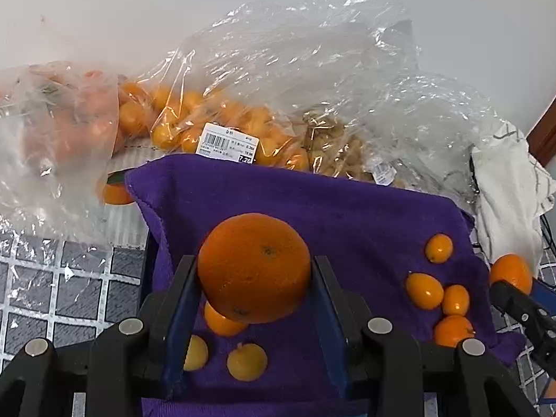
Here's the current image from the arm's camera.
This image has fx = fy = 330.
Input: Estimate the camera's range to the purple towel. Reply in plain English.
Output: The purple towel sits about 32.0 cm away.
Input: Would a 5 cm slot accommodate the orange at x=254, y=267 widthwise? True or false?
Output: true
